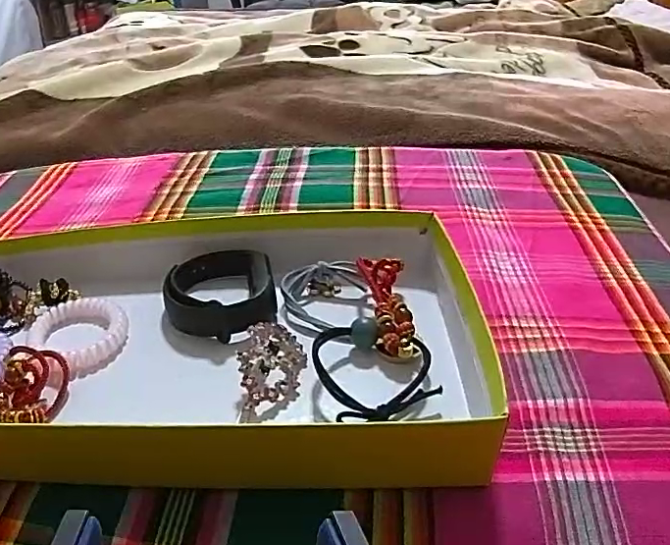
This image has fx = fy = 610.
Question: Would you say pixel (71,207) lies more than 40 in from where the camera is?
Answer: No.

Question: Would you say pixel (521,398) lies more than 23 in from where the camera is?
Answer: No.

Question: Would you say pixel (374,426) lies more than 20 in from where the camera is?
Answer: No.

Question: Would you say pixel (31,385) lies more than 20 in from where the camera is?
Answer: No.

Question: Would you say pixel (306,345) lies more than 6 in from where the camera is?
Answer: Yes.

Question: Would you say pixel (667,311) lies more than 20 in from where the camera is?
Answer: No.

